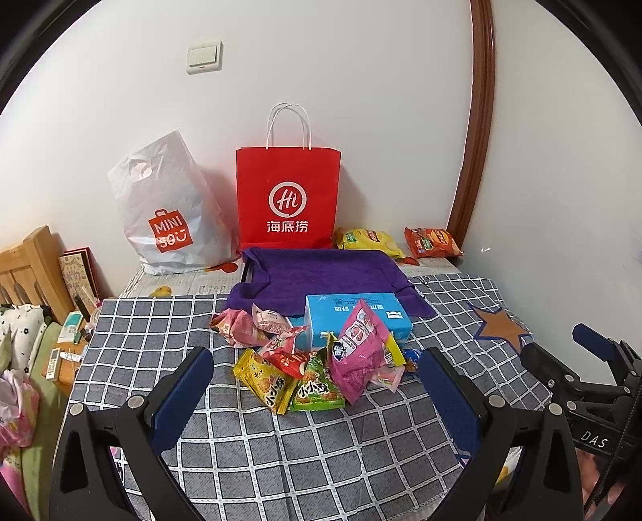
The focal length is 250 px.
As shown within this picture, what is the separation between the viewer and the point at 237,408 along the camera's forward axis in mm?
265

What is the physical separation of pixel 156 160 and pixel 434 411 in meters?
0.62

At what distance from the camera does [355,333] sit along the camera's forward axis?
28.0 centimetres

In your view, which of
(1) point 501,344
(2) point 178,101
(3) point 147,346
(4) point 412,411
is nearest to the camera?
(4) point 412,411

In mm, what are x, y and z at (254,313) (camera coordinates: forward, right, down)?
(383, -98, 55)

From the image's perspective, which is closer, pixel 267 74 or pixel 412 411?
pixel 412 411

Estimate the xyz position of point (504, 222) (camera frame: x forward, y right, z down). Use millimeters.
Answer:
(565, 555, -168)

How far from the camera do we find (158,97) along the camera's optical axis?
0.39 meters

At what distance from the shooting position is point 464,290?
1.774 feet

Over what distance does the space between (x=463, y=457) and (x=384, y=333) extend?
211mm

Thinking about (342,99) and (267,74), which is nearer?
(267,74)

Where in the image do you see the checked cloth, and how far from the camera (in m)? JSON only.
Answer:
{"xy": [281, 461], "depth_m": 0.216}

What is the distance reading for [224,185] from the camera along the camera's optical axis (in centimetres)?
57.8

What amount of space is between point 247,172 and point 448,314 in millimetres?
520

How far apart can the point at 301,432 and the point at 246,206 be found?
0.46 m

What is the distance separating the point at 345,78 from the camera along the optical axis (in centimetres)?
46.9

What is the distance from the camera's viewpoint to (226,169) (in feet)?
1.82

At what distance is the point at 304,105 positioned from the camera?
499mm
